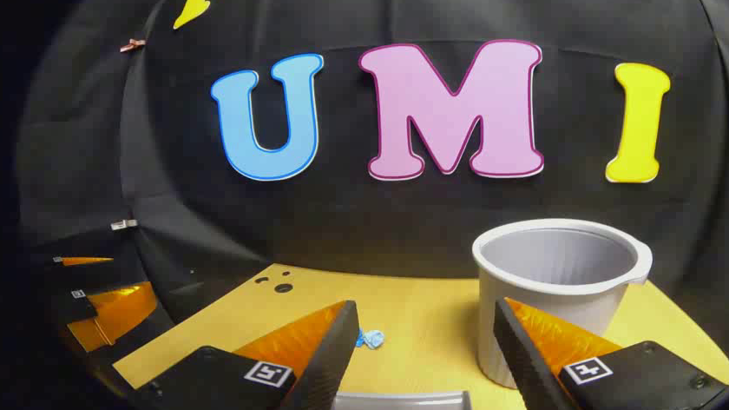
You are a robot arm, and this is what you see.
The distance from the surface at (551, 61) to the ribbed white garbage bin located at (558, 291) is 48.5 centimeters.
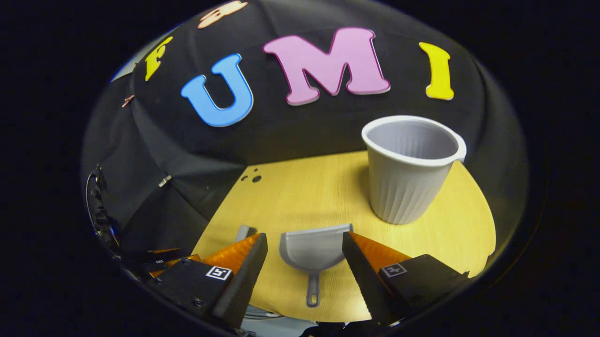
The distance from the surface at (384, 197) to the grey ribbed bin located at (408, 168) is 11.8 centimeters.
